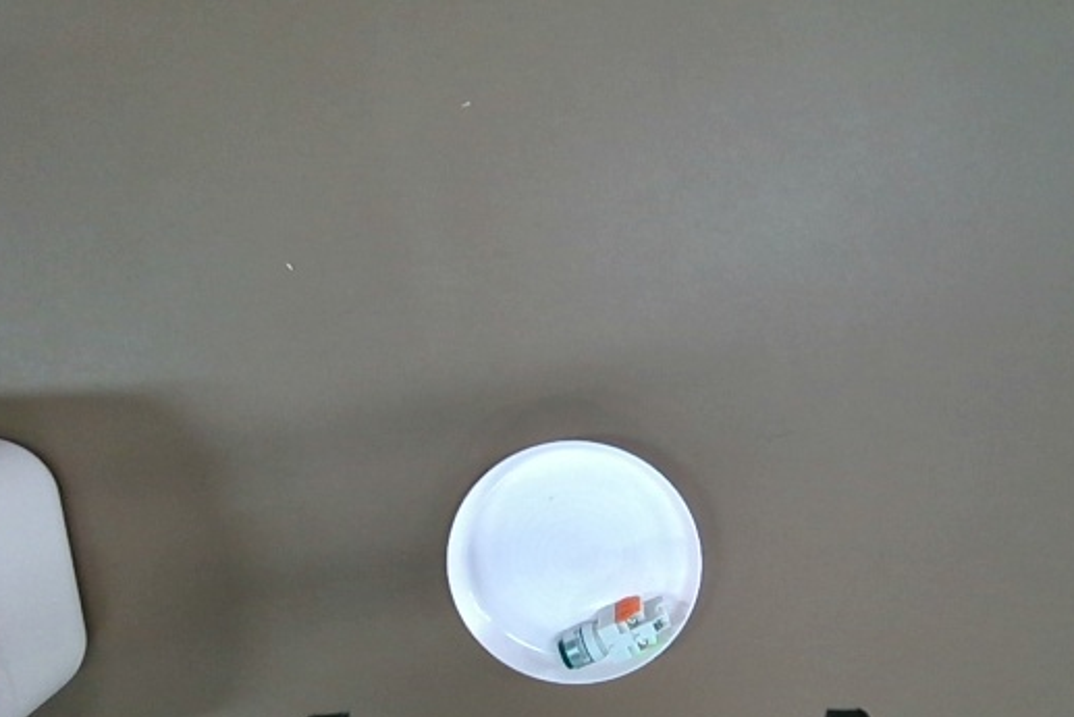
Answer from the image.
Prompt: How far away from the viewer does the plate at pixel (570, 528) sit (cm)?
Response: 59.3

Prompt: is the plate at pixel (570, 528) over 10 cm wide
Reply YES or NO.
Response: YES

